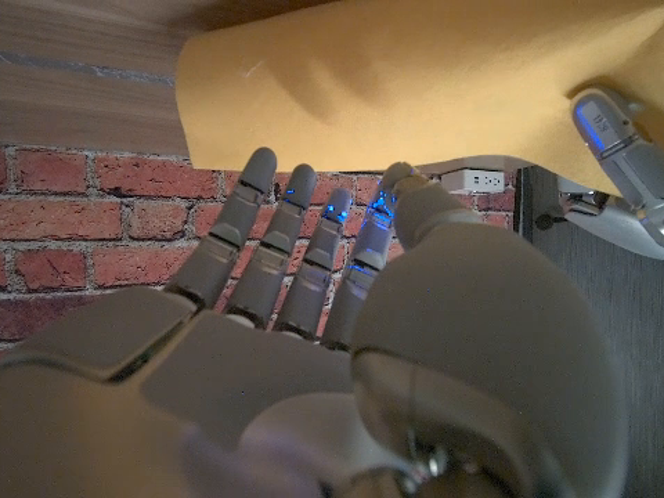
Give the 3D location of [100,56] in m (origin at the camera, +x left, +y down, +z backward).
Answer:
(0.186, -0.143, -0.242)

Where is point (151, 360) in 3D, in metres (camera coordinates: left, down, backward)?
(0.037, 0.021, -0.060)

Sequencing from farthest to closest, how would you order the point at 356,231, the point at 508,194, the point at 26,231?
1. the point at 508,194
2. the point at 356,231
3. the point at 26,231

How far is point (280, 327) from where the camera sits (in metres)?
0.11

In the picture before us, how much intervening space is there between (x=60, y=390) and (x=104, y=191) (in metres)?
0.54

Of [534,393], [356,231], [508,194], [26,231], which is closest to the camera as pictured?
[534,393]

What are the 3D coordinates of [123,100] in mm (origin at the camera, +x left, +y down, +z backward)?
(219, -144, -317)

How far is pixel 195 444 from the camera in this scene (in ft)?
0.17

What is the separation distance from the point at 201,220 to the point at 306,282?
47.1cm

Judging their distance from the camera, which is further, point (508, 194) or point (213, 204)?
point (508, 194)

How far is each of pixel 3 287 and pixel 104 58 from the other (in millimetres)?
387

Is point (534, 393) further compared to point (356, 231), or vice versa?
point (356, 231)

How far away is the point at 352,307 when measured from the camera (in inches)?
4.80

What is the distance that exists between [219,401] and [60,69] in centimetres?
33.6

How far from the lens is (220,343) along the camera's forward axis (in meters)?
0.07

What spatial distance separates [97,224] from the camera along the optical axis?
18.38 inches

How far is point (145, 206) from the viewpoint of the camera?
0.50 metres

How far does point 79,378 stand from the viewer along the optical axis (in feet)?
0.17

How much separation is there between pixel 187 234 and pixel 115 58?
0.31 m

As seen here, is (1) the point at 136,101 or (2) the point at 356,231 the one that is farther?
(2) the point at 356,231

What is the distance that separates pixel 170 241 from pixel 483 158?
0.62 meters

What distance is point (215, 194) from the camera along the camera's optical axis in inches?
21.50

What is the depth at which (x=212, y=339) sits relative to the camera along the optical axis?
2.61 inches
